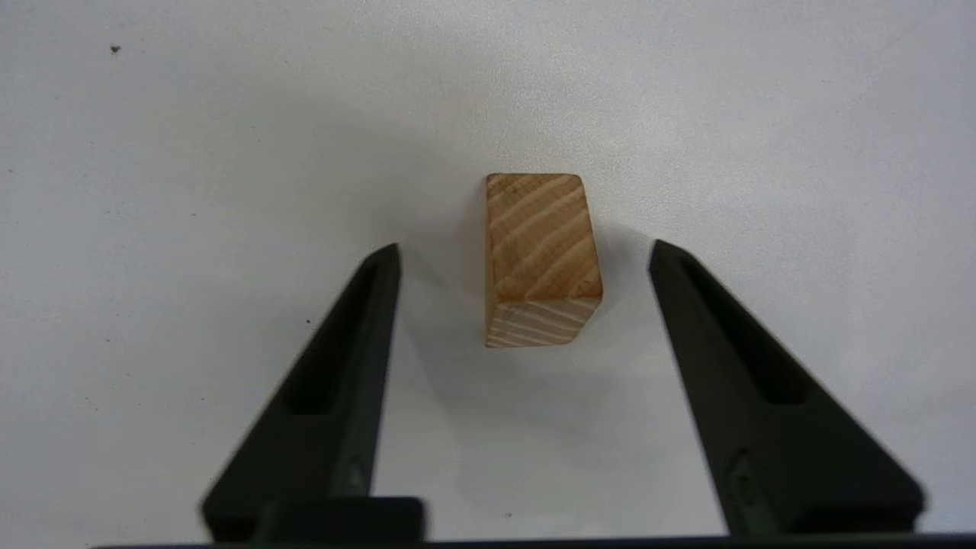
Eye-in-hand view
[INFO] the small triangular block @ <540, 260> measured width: 0.027 metres.
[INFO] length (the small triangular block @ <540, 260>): 0.046 metres.
